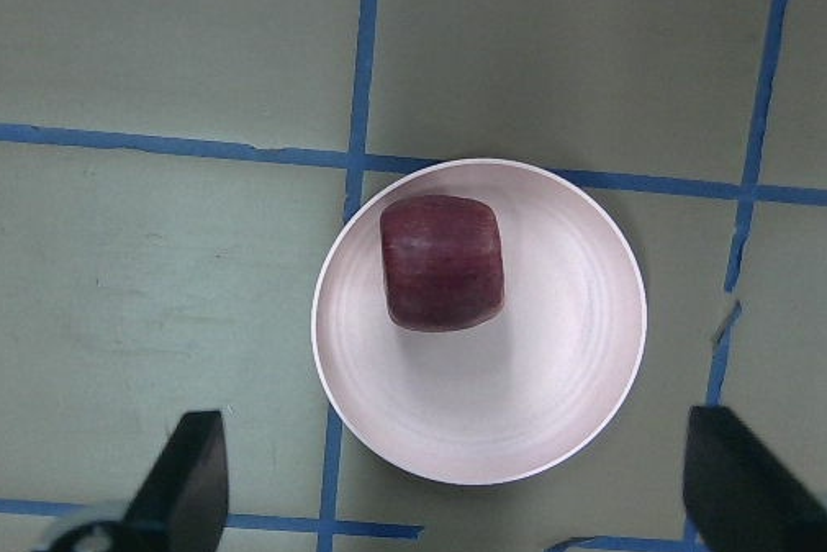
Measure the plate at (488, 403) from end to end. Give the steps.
True span: about 19.4 cm
Opposite edges: (361, 439), (597, 203)
Apparent span = sqrt((597 - 361)^2 + (439 - 203)^2) = 334 px
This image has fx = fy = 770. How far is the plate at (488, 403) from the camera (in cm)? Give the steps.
Depth = focal length * true span / apparent span = 770 * 19.4 / 334 = 44.7 cm
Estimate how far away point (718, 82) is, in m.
0.450
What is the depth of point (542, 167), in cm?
45.6
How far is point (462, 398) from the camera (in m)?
0.474
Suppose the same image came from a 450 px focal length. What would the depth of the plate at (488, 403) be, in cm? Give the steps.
Depth = focal length * true span / apparent span = 450 * 19.4 / 334 = 26.1 cm
